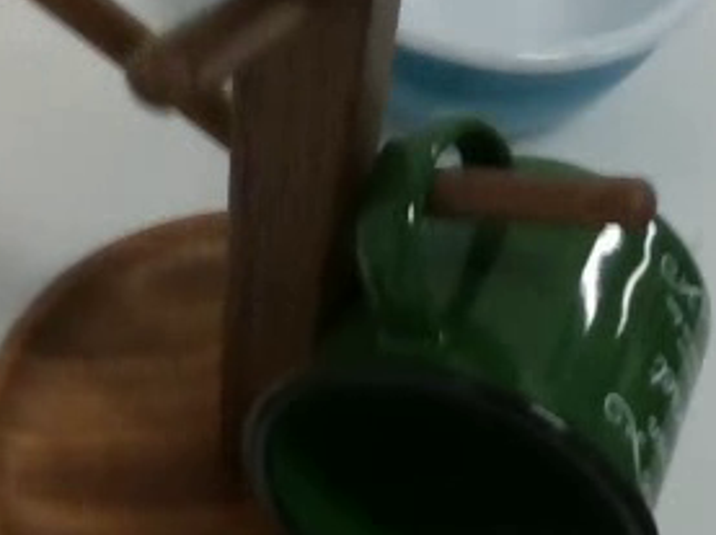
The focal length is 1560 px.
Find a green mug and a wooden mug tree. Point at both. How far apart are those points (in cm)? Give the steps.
Green mug: at (494, 399), depth ≈ 30.2 cm
Wooden mug tree: at (122, 523), depth ≈ 39.0 cm
Difference in the image plane ≈ 10.2 cm
Depth difference = 39.0 - 30.2 = 8.8 cm
Straight-line distance = sqrt(difference in the image plane^2 + depth difference^2) = sqrt(10.2^2 + 8.8^2) = 13.5 cm
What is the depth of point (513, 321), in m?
0.315
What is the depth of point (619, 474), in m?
0.308
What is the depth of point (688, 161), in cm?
52.0
